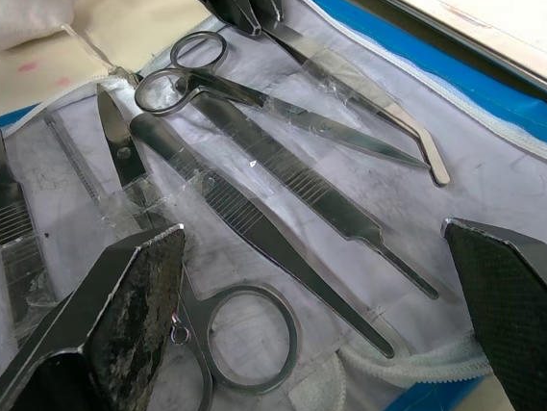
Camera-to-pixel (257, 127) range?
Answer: 12.5 cm
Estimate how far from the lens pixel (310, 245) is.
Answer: 10.1 cm
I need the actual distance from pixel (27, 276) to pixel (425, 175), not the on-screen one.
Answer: 11.5 cm
